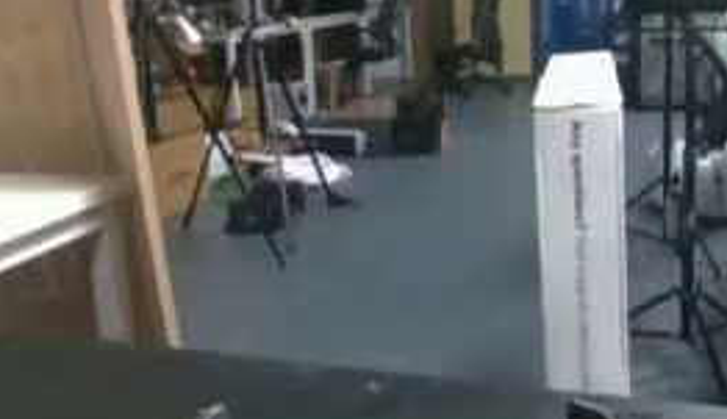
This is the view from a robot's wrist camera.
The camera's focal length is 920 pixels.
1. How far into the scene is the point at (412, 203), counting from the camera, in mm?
Its depth is about 4279mm.
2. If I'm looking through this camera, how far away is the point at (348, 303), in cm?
Roughly 308.8cm.
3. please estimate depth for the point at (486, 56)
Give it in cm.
The camera is 756.2cm from the point at (486, 56).
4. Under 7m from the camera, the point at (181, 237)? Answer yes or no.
Yes.
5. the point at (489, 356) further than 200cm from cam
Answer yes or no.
Yes.
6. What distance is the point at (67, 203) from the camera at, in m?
About 1.311m.
